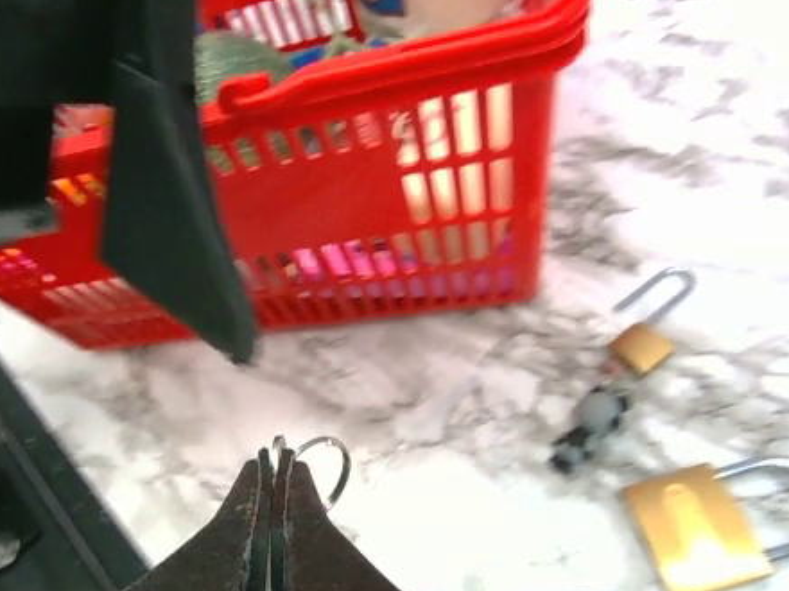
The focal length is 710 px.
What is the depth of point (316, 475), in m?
0.48
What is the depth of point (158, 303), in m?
0.23
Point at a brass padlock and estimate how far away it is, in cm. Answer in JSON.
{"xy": [703, 543], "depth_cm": 37.1}
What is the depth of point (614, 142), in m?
0.53
